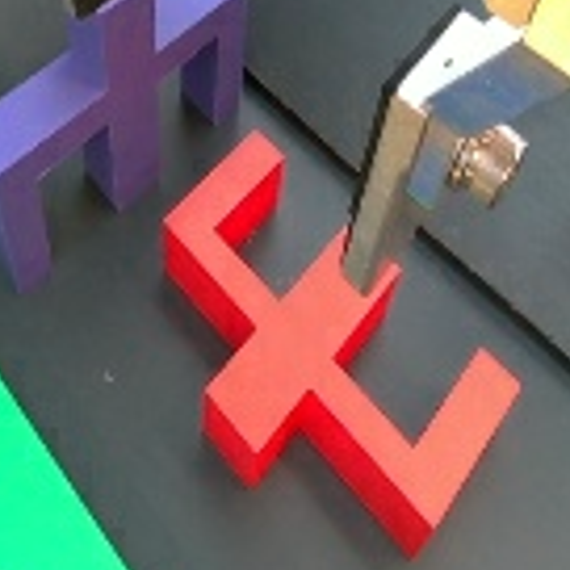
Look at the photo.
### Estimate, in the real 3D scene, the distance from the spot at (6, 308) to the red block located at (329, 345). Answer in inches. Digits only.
6.2

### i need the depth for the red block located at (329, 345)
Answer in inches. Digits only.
11.6

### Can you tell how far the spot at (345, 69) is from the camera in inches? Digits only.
14.5

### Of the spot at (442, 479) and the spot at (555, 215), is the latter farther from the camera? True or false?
true

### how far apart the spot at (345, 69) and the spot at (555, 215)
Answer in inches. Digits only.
4.7

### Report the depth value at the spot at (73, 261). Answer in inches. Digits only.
12.9

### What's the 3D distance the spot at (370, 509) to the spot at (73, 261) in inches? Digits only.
6.6

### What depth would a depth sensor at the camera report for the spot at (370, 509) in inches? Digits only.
11.6

